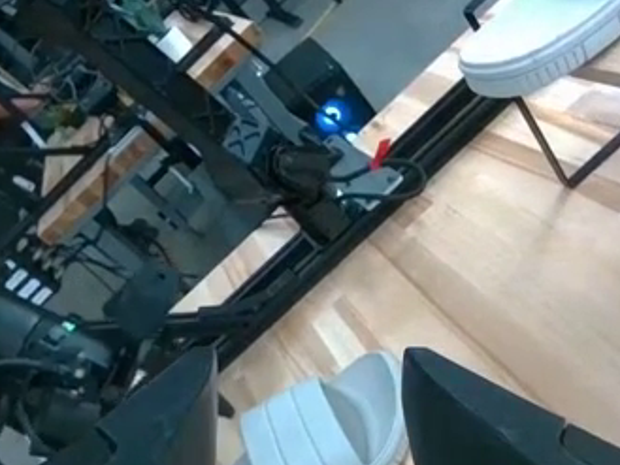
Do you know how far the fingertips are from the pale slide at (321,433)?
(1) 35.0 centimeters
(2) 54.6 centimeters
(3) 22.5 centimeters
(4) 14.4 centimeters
1

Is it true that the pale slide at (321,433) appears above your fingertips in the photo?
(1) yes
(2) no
2

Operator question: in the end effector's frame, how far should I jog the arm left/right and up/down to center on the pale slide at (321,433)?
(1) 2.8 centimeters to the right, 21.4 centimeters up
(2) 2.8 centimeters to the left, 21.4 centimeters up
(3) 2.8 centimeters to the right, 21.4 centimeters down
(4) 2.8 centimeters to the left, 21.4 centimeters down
3

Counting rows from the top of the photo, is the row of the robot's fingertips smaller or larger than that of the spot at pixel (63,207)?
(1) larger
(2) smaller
1

